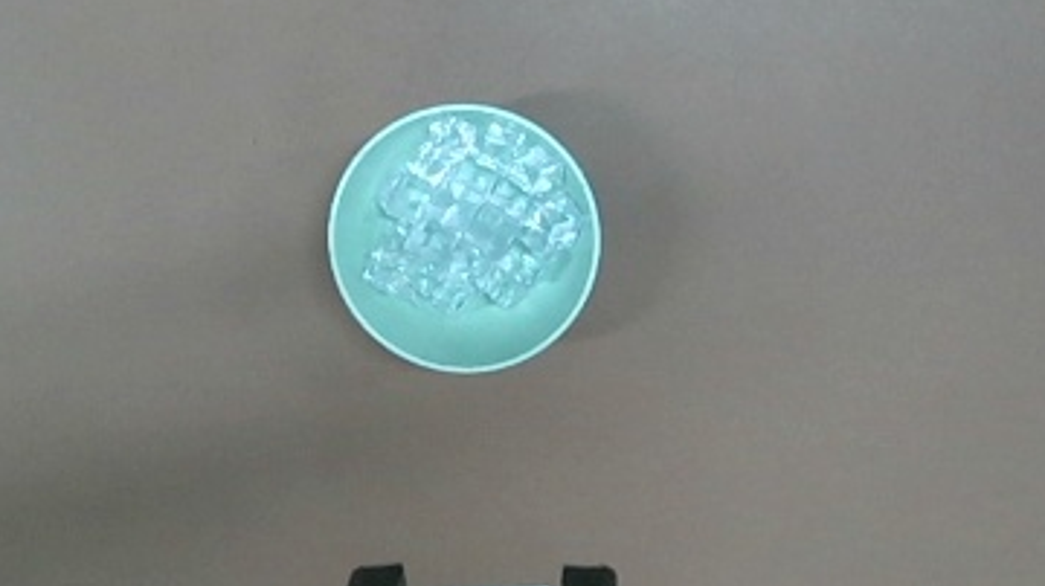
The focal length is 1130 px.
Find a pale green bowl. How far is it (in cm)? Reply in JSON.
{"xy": [480, 337], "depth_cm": 58.3}
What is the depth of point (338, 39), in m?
0.59
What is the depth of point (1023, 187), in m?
0.59
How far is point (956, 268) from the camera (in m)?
0.60
